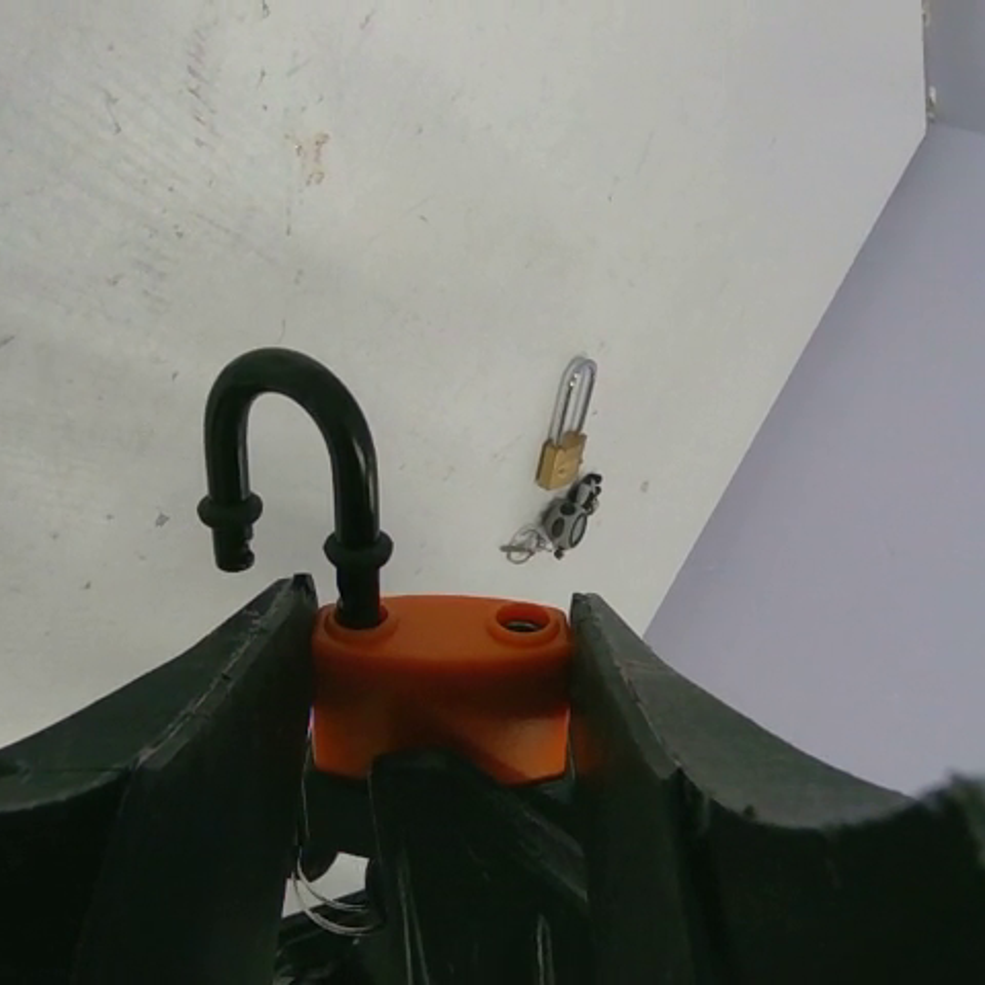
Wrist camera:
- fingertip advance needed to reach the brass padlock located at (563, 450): 24.7 centimeters
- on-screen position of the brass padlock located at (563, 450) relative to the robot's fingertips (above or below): above
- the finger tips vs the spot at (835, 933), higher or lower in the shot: higher
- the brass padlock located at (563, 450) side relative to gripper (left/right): right
